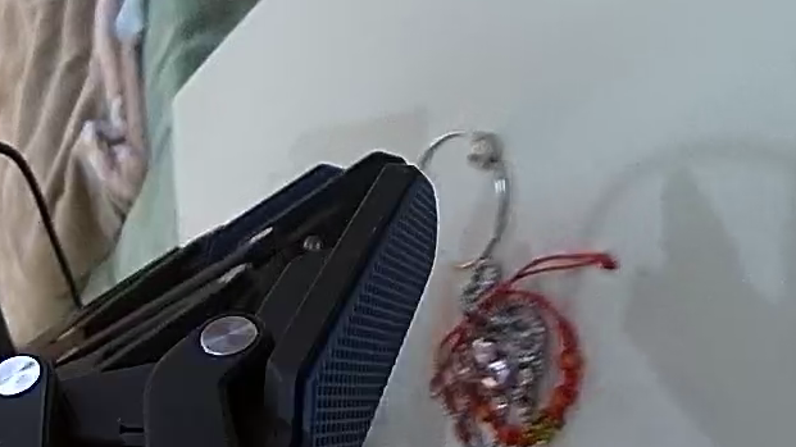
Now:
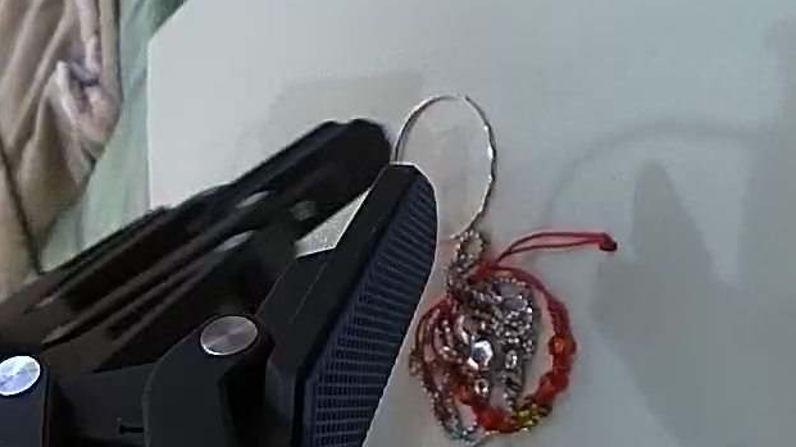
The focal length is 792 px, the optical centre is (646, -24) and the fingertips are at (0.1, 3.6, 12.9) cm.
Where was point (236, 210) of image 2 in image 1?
[244, 244]
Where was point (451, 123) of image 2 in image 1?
[463, 159]
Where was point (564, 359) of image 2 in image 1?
[574, 374]
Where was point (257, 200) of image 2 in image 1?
[264, 235]
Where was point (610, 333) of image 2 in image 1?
[631, 350]
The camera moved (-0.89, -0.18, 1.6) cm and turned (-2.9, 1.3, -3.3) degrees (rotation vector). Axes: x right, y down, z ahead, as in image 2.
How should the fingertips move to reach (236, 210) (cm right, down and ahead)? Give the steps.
In image 1: (244, 244)
Lens distortion: too large to triangulate
Depth ~ 18.1 cm
Right of the camera ~ -10.7 cm
Down from the camera ~ 6.1 cm
From the fingertips = (right, down, depth) - fingertips = (-10.7, 6.1, 18.1) - (0.1, 3.6, 12.9) = (-10.8, 2.5, 5.2) cm
If I closed now, would that point be between the fingertips? no
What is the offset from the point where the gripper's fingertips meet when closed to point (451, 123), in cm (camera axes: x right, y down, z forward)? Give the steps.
In image 1: (463, 159)
Lens distortion: too large to triangulate
Depth ~ 26.3 cm
Right of the camera ~ -6.7 cm
Down from the camera ~ 5.1 cm
From the fingertips = (right, down, depth) - fingertips = (-6.7, 5.1, 26.3) - (0.1, 3.6, 12.9) = (-6.8, 1.5, 13.4) cm
If I closed now, would that point be between the fingertips? no
